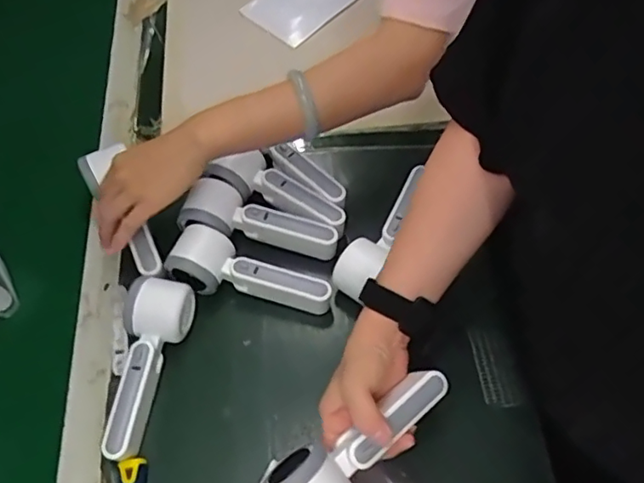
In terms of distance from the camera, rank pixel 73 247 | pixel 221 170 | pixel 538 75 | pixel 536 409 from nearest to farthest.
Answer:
pixel 538 75, pixel 536 409, pixel 221 170, pixel 73 247

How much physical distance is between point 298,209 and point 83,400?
0.919ft

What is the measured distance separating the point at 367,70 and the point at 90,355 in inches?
15.02

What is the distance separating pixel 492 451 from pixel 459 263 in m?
0.181

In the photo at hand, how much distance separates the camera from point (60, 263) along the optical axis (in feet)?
4.385

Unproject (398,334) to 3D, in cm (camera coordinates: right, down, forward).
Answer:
(6.4, 7.8, 47.4)

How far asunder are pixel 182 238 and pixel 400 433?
0.279 meters

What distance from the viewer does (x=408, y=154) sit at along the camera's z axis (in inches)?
25.75

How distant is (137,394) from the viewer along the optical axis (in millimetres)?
504

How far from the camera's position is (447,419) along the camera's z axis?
534mm

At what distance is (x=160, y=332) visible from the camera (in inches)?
21.02

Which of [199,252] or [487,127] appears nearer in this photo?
[487,127]

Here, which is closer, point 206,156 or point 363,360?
point 363,360

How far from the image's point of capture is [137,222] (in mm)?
538

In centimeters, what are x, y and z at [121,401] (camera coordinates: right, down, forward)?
(-17.7, 14.1, 49.9)

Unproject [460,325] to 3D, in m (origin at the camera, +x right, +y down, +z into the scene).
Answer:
(0.137, 0.083, 0.557)

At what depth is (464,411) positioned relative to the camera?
535 mm

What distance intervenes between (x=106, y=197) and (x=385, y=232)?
0.910 feet

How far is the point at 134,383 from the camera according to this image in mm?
506

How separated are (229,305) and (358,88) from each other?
10.00 inches

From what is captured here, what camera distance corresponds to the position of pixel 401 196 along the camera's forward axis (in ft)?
1.942

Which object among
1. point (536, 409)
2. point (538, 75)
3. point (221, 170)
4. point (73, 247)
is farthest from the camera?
point (73, 247)

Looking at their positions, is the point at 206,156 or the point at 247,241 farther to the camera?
the point at 247,241
